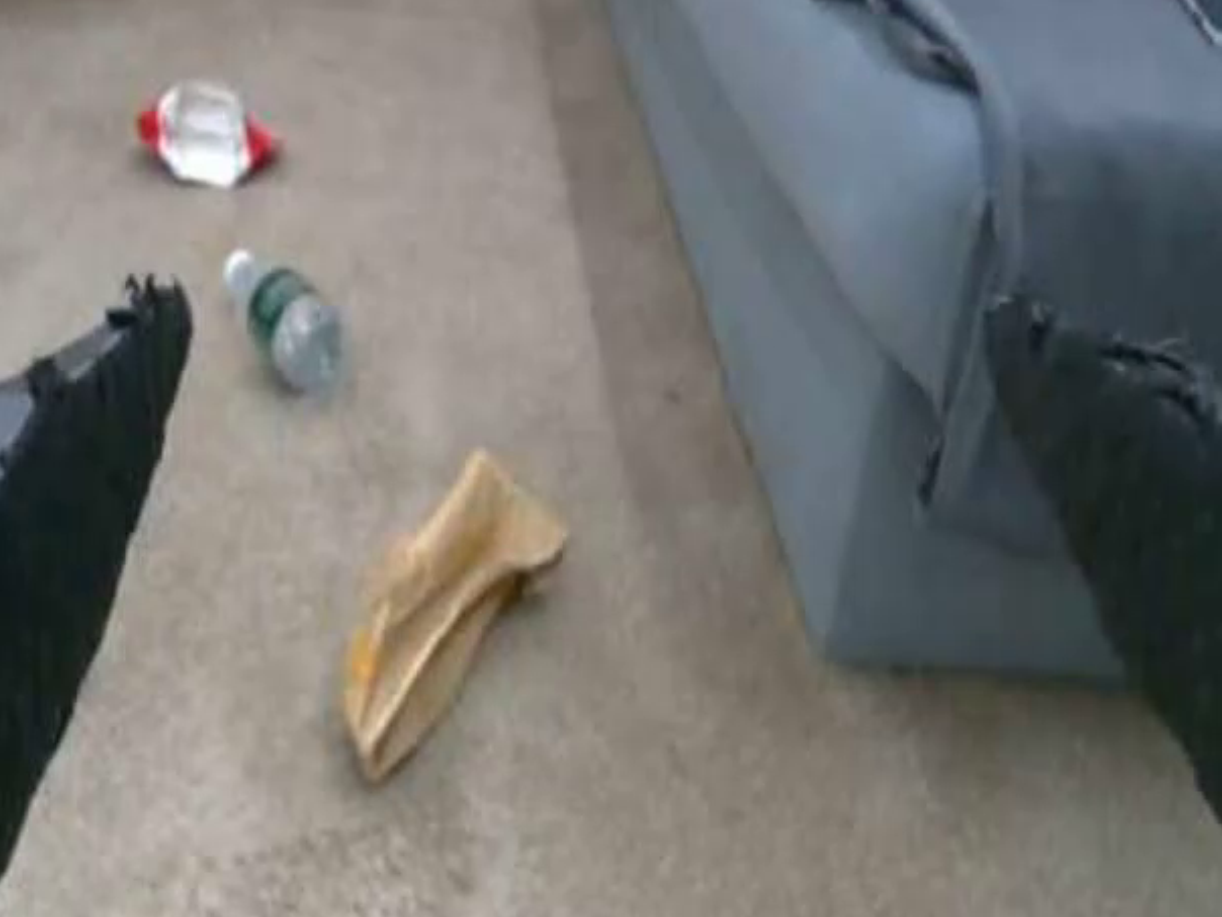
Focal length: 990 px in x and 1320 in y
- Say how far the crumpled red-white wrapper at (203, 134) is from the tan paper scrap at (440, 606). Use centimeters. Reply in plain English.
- The distance of the crumpled red-white wrapper at (203, 134) from the tan paper scrap at (440, 606) is about 65.1cm.
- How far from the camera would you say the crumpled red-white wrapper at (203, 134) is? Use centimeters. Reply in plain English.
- Looking through the camera, the crumpled red-white wrapper at (203, 134) is about 110.6cm away.
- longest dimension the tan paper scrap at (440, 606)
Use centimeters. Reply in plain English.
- The real-world length of the tan paper scrap at (440, 606) comes to approximately 17.9cm.
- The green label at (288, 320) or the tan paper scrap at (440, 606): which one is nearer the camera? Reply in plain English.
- Of the two, the green label at (288, 320) and the tan paper scrap at (440, 606), the one nearest the camera is the tan paper scrap.
